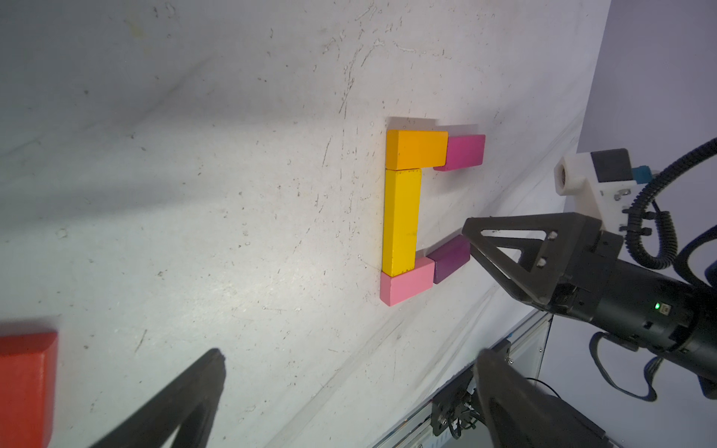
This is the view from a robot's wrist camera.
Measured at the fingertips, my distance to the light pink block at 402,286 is 15 centimeters.
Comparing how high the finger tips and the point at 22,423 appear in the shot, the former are higher.
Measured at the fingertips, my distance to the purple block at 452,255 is 21 centimeters.
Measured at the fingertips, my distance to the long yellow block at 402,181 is 15 centimeters.
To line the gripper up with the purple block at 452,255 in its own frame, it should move 11 centimeters to the right and 7 centimeters down.
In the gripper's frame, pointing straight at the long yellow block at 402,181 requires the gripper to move up.
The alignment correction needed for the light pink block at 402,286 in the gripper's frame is 5 centimeters to the right and 7 centimeters down.
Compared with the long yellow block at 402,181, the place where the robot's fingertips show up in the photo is lower.
